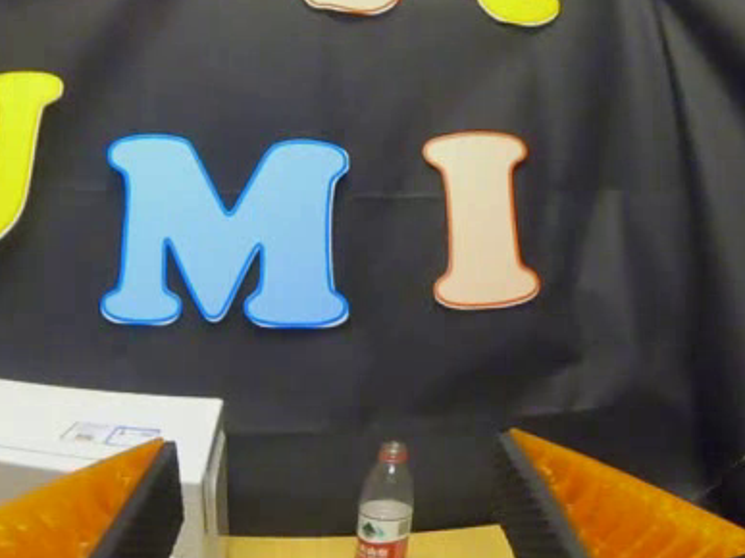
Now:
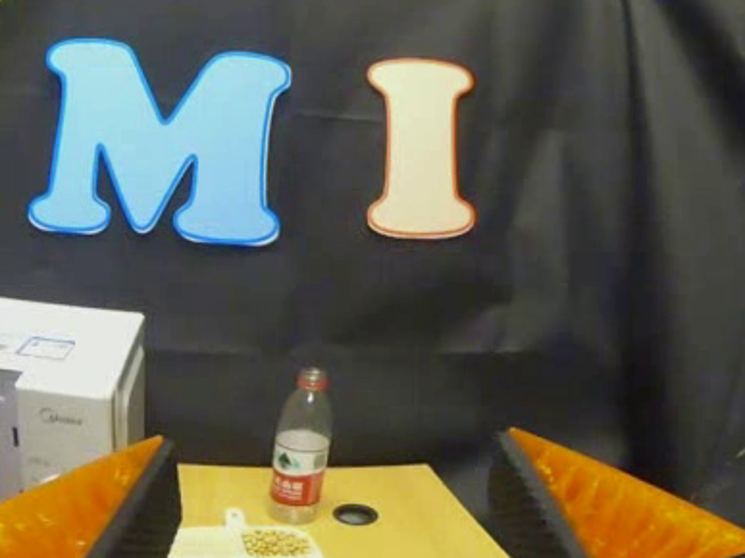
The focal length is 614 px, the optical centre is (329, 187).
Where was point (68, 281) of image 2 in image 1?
[146, 371]
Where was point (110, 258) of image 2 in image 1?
[185, 347]
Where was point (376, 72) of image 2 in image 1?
[431, 148]
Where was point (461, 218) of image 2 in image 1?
[526, 285]
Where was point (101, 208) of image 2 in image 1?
[172, 300]
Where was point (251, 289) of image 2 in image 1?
[325, 369]
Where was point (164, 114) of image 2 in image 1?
[228, 205]
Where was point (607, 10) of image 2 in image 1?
[650, 64]
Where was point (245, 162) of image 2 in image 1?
[311, 247]
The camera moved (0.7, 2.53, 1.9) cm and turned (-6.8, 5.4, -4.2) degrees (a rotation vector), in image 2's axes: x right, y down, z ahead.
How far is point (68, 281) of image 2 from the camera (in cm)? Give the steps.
Same point in image 1: (146, 371)
Lens distortion: too large to triangulate
Depth ≈ 76.9 cm
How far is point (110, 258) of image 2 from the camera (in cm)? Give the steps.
Same point in image 1: (185, 347)
Lens distortion: too large to triangulate
Depth ≈ 78.6 cm
